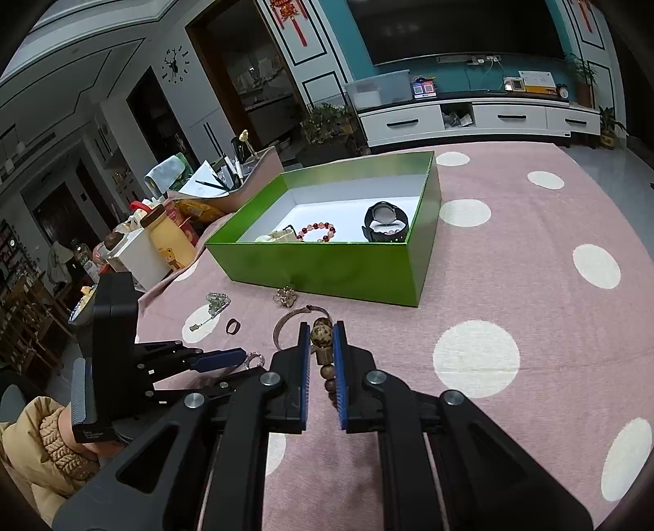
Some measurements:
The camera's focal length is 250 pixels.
> What is the depth value of the spot at pixel column 321, row 447?
15.1 centimeters
> Give me the difference in range between the spot at pixel column 458, row 90 and the spot at pixel column 208, row 263, the first being farther.
96.9 centimeters
> From the camera's point of view, how much farther is the spot at pixel column 273, row 66 than the spot at pixel column 516, row 231?
282.6 centimeters
> How far is the spot at pixel column 417, row 242 from me, looking through this camera?
19.9 centimeters
> Has the spot at pixel column 335, row 455 got more than 9 centimeters of space between it and the camera?
Yes
